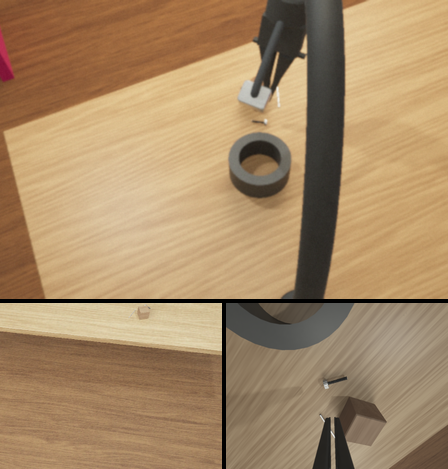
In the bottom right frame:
The off-center distance of the cube from the gripper centerline is 3.3 cm right.
The distance from the fingertips to the bolt is 5.7 cm.
